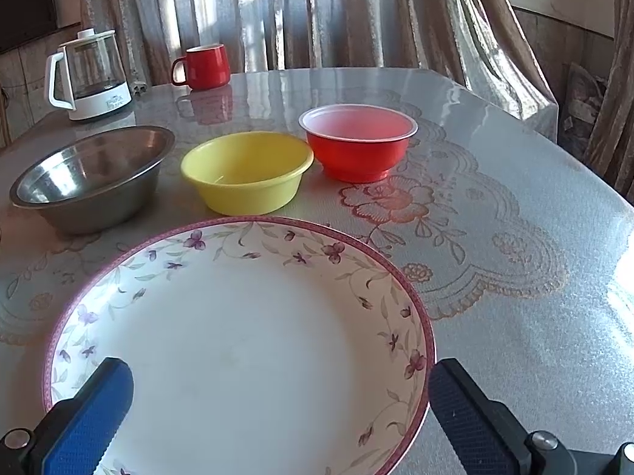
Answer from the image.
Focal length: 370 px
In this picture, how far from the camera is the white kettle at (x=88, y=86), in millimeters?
596
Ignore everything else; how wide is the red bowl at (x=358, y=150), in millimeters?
93
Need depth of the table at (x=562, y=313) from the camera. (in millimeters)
202
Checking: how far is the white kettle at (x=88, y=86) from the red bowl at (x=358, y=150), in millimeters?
565
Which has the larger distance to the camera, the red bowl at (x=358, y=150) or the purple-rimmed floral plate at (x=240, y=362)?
red bowl
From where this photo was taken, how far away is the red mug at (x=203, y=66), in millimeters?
670
